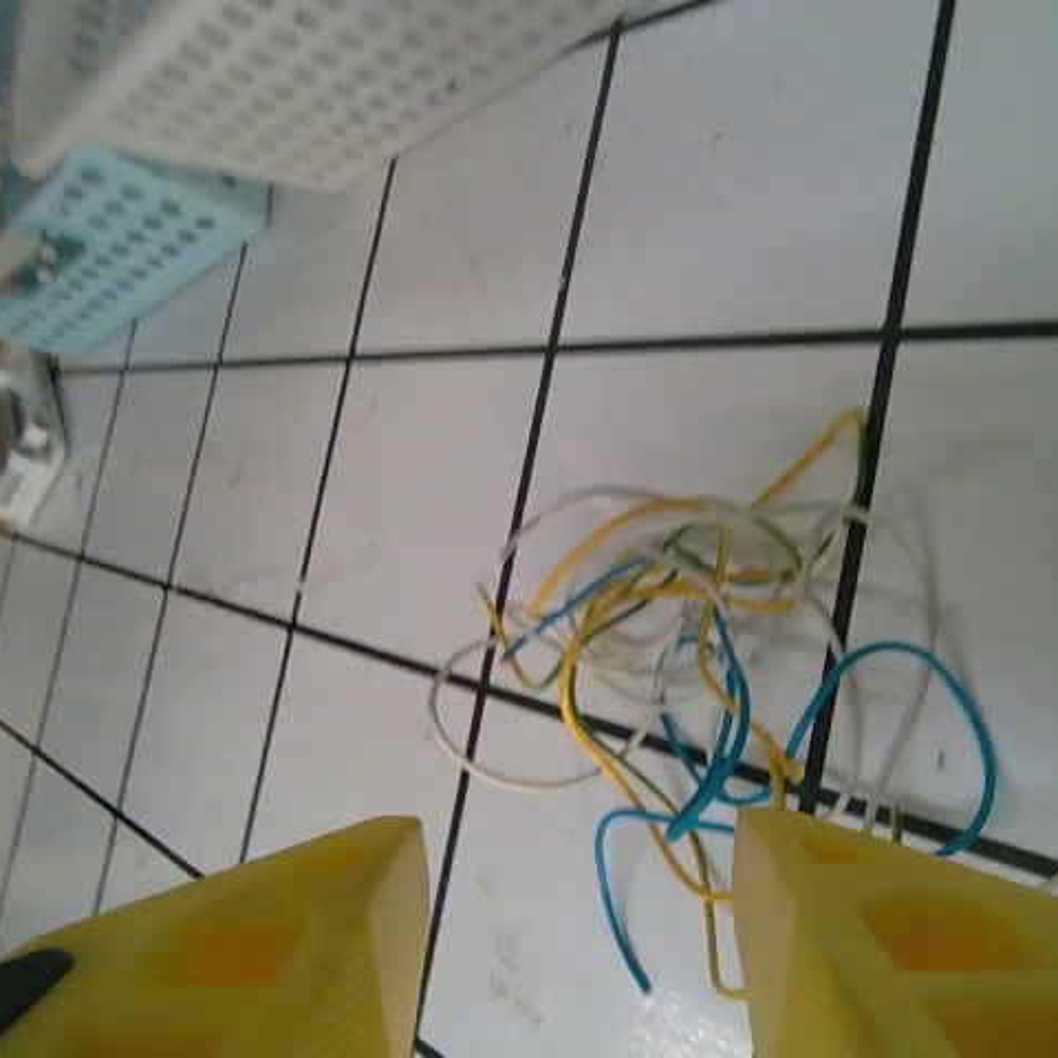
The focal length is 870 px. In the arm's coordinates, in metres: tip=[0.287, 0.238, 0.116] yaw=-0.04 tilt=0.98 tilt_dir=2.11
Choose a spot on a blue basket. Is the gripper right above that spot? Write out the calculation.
Blue basket: at (51, 263)
Where the gripper would land: (909, 832)
Error right in the picture ≈ -0.315 m
Error up in the picture ≈ 0.240 m
Picture right, in the arm's axes = (cos(yaw), sin(yaw)) = (cos(-0.04), sin(-0.04)) = (0.999, -0.040)
Picture up, in the arm's axes = (-sin(yaw), cos(yaw)) = (0.040, 0.999)
Move = error right * picture right + error up * picture up = -0.315 * (0.999, -0.040) + 0.240 * (0.040, 0.999) = (-0.305, 0.252) m
New position = tip + move = (0.287, 0.238) + (-0.305, 0.252) = (-0.018, 0.490) m
Length of the move = sqrt((-0.305)^2 + 0.252^2) = 0.396 m
Lined up (within 0.02 m)? 0.396 >= 0.02, so no
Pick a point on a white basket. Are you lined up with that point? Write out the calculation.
White basket: at (300, 93)
Where the gripper would land: (909, 832)
Error right in the picture ≈ -0.127 m
Error up in the picture ≈ 0.212 m
Picture right, in the arm's axes = (cos(yaw), sin(yaw)) = (cos(-0.04), sin(-0.04)) = (0.999, -0.040)
Picture up, in the arm's axes = (-sin(yaw), cos(yaw)) = (0.040, 0.999)
Move = error right * picture right + error up * picture up = -0.127 * (0.999, -0.040) + 0.212 * (0.040, 0.999) = (-0.118, 0.217) m
New position = tip + move = (0.287, 0.238) + (-0.118, 0.217) = (0.169, 0.455) m
Length of the move = sqrt((-0.118)^2 + 0.217^2) = 0.247 m
Lined up (within 0.02 m)? 0.247 >= 0.02, so no
